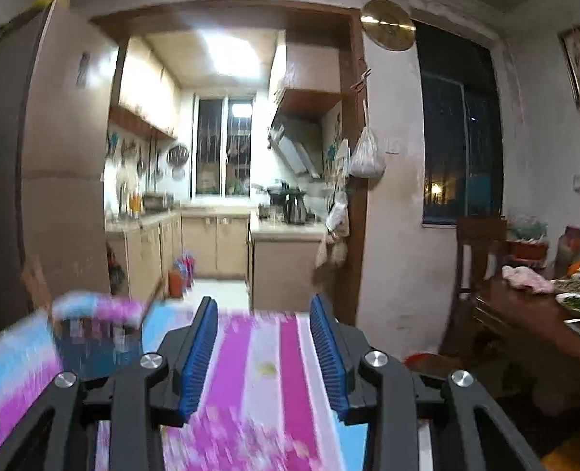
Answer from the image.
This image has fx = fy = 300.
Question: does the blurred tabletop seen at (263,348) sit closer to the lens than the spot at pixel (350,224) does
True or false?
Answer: True

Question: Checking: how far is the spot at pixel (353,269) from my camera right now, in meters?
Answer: 1.587

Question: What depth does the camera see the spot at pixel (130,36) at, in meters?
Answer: 1.399

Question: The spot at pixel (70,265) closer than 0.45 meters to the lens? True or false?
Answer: False

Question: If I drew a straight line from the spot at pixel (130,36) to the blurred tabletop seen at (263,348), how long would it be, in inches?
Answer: 79.1

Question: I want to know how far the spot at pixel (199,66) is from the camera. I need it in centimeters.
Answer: 263.1

